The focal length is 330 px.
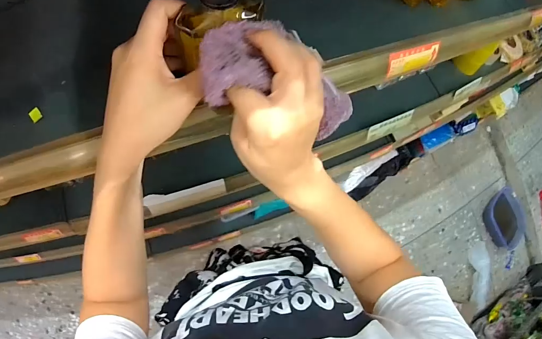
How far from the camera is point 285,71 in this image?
213 mm

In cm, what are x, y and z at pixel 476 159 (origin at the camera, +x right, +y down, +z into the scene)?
(127.9, -0.3, 173.4)

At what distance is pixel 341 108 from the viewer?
0.30 metres

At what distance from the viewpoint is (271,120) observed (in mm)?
229

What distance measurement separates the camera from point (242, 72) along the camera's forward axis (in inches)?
8.23

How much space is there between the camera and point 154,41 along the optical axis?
0.700 ft

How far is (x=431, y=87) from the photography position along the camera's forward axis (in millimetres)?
775

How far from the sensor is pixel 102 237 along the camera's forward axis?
274 mm

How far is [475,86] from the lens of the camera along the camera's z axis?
743 mm

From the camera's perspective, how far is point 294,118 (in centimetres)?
23.2
